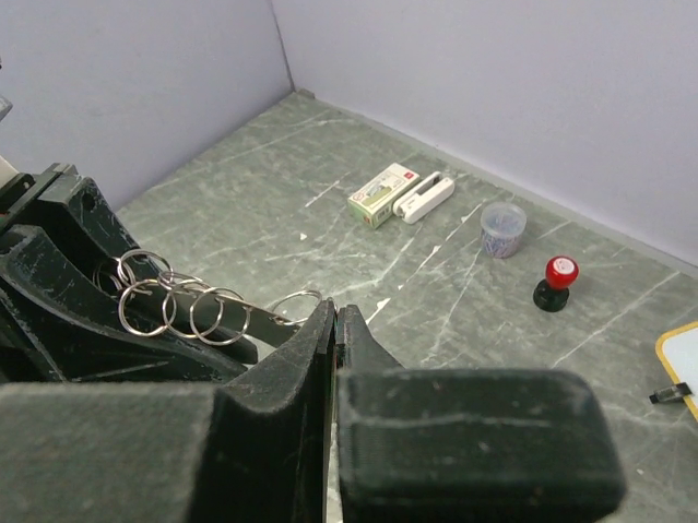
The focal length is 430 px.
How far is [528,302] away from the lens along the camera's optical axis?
22.06 inches

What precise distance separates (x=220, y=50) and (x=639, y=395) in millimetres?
855

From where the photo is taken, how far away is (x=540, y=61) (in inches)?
21.21

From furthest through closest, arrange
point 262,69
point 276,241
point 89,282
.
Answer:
point 262,69, point 276,241, point 89,282

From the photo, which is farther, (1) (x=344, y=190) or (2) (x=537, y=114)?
(1) (x=344, y=190)

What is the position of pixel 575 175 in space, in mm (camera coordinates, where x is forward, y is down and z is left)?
(616, -126, -330)

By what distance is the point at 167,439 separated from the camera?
0.103ft

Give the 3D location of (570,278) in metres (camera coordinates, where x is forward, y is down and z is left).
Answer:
(0.496, 0.020, -0.260)

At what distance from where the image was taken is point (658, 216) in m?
0.564

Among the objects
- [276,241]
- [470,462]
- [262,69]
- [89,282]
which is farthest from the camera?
[262,69]

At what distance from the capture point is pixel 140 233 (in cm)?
73.9

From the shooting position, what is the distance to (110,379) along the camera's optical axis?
8.08 inches

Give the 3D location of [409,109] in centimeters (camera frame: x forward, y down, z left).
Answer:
(76.6, -27.3, -10.8)

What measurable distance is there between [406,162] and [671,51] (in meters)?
0.400

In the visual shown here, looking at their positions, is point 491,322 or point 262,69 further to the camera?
point 262,69

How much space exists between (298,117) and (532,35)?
1.605ft

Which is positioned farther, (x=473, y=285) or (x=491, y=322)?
(x=473, y=285)

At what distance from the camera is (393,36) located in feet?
2.227

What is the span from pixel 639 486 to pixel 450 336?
0.242m

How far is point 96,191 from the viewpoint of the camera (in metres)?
0.194

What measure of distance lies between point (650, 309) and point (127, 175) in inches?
33.75

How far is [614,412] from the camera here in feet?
1.535

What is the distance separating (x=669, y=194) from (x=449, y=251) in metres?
0.287
